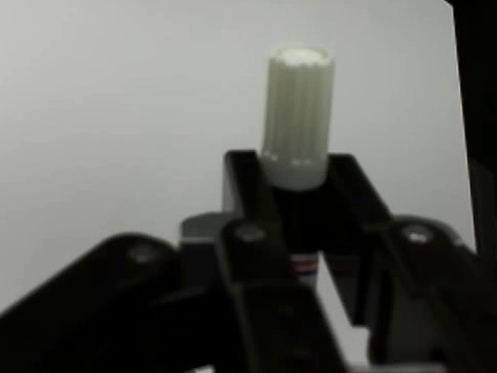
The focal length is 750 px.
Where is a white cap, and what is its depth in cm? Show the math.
Pixel: (299, 97)
Edge pixels: (291, 190), (302, 48)
Apparent size = sqrt((302 - 291)^2 + (190 - 48)^2) = 142 px
Physical size: about 3.2 cm
Distance = focal length * physical size / apparent size = 750 * 3.2 / 142 = 16.9 cm
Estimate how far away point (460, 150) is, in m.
0.76
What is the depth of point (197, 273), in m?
0.12
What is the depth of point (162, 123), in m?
0.52
